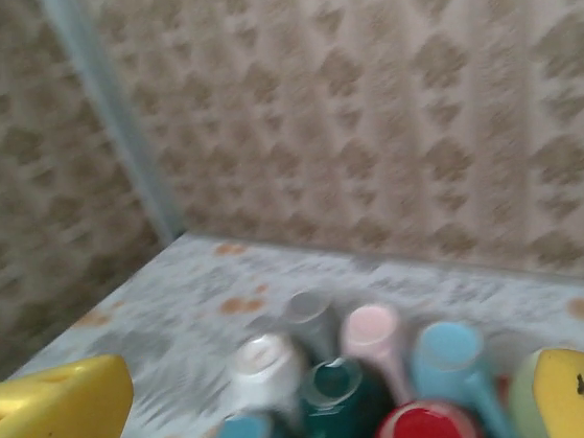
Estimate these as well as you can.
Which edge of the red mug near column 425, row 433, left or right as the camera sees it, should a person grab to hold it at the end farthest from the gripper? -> Right
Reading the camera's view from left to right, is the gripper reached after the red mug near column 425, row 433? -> No
